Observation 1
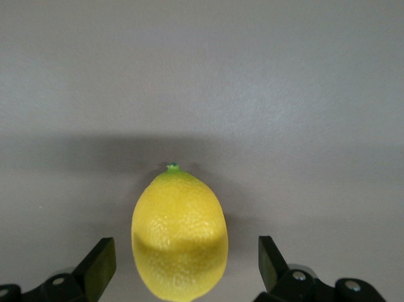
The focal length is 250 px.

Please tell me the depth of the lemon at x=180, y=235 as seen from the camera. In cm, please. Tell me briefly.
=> 14.6 cm.
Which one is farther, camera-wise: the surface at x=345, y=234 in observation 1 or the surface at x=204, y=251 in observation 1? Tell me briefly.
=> Probably the surface at x=345, y=234 in observation 1.
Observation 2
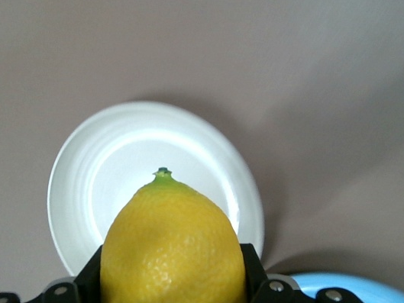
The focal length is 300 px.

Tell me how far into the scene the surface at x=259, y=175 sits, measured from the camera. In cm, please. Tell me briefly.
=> About 24.9 cm.
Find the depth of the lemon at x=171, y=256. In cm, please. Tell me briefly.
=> About 12.0 cm from the camera.
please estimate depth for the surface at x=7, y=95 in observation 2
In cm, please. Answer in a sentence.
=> Its depth is about 30.8 cm.
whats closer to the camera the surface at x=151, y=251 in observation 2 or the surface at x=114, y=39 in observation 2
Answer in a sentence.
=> It's the surface at x=151, y=251 in observation 2.
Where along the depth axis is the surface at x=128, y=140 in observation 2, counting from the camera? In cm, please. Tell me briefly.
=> Close to 26.2 cm.
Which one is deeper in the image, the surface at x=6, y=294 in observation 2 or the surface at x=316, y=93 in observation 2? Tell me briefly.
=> The surface at x=316, y=93 in observation 2, by depth.
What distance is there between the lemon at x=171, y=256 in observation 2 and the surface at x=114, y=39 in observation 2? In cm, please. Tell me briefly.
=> Around 21.5 cm, point to point.
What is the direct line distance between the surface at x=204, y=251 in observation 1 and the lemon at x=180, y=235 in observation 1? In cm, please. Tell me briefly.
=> Estimated: 1.8 cm.
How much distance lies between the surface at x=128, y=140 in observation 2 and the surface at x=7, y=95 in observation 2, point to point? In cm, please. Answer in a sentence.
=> I get 15.7 cm.
